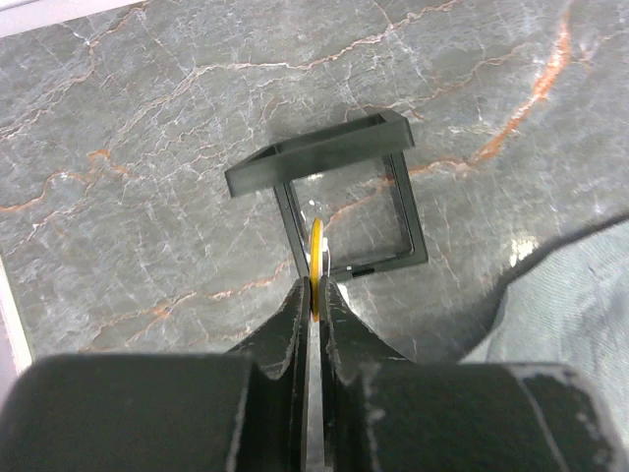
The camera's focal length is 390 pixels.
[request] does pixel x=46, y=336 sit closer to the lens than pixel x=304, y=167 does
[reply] nope
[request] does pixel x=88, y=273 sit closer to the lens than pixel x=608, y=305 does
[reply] nope
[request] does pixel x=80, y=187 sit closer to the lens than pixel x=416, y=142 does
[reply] nope
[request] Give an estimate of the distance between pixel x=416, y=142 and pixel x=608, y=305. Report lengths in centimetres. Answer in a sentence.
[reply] A straight line from pixel x=416, y=142 to pixel x=608, y=305 would be 13.2 cm long.
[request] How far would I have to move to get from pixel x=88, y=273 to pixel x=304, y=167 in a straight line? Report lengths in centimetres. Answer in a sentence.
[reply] A string stretched from pixel x=88, y=273 to pixel x=304, y=167 would measure 18.1 cm.
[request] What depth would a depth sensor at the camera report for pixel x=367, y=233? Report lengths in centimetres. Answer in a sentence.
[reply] The z-distance from the camera to pixel x=367, y=233 is 21.2 cm.
